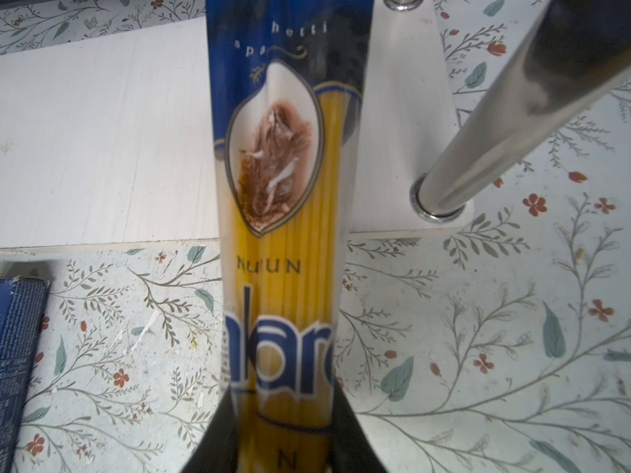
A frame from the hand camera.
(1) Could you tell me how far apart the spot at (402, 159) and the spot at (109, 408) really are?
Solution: Estimated: 29 cm.
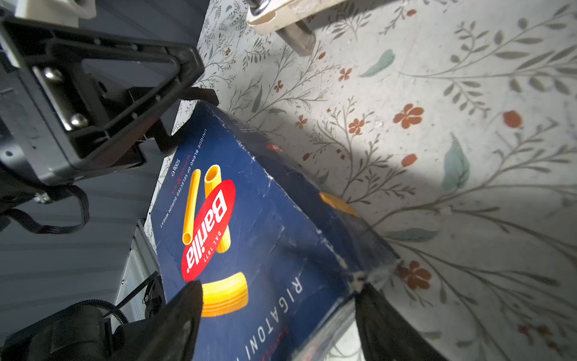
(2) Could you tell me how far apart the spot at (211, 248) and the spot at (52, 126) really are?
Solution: Estimated: 10 cm.
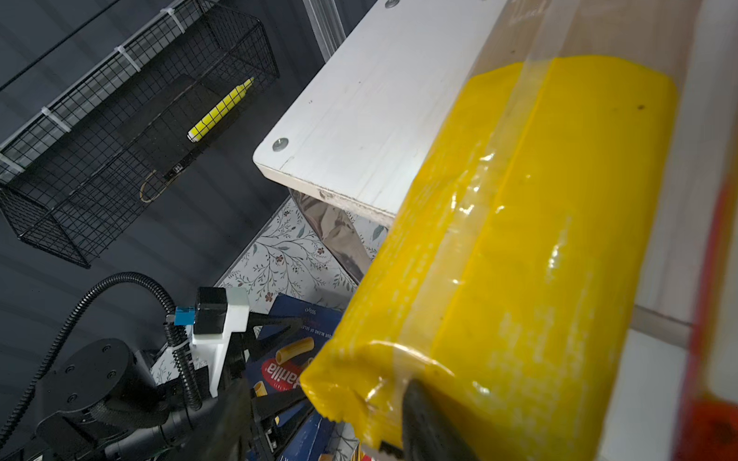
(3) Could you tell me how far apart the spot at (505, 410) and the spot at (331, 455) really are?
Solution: Estimated: 40 cm.
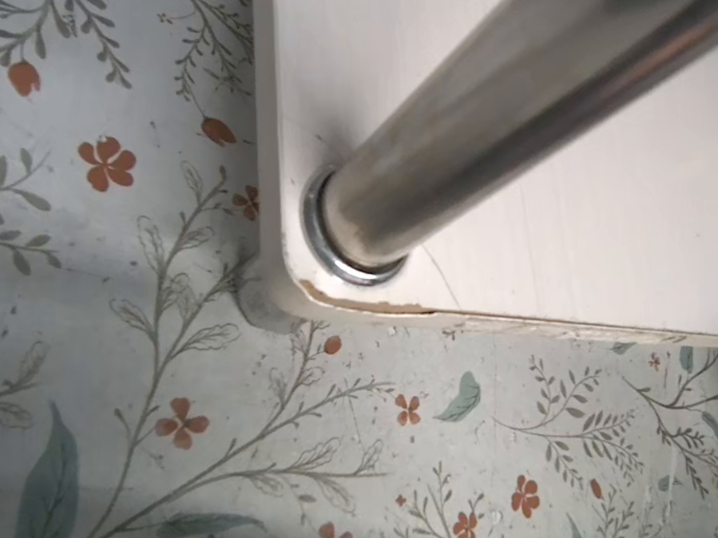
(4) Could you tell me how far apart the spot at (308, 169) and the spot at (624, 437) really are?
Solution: Estimated: 22 cm.
